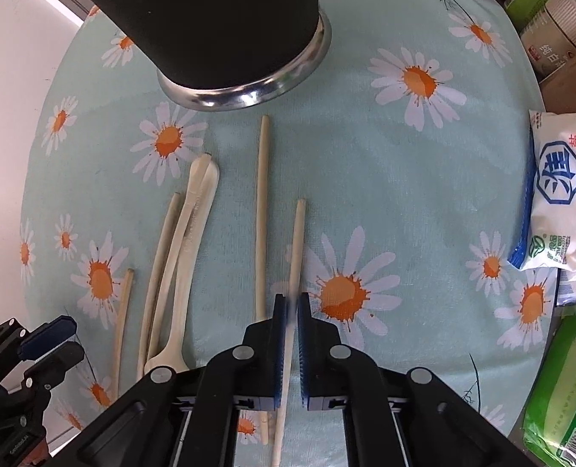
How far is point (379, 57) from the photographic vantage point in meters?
0.124

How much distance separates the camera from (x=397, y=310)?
0.121 m

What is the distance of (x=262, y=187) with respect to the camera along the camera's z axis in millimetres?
130

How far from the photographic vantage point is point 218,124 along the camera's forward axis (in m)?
0.134

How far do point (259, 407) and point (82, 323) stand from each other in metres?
0.167

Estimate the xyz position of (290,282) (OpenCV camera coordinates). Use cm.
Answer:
(0.1, 2.4, 12.7)

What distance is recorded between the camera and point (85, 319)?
14.3 cm

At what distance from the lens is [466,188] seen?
4.62 inches

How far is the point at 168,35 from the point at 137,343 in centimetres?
17.1

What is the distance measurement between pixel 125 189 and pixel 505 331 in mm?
254

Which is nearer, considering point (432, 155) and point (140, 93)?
point (432, 155)

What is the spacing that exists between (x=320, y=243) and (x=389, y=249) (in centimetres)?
3.5

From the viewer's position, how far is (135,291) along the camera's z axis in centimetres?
13.8

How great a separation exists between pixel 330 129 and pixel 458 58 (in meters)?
0.111

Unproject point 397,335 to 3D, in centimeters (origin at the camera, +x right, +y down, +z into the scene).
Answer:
(5.7, 5.3, 12.1)

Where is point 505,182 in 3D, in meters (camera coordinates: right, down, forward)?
(0.130, -0.031, 0.114)

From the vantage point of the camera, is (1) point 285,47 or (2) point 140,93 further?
(2) point 140,93

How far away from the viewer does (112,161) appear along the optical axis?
5.61 inches

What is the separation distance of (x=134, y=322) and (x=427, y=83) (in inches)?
9.09

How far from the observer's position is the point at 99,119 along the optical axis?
0.479 feet

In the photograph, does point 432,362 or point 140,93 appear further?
point 140,93
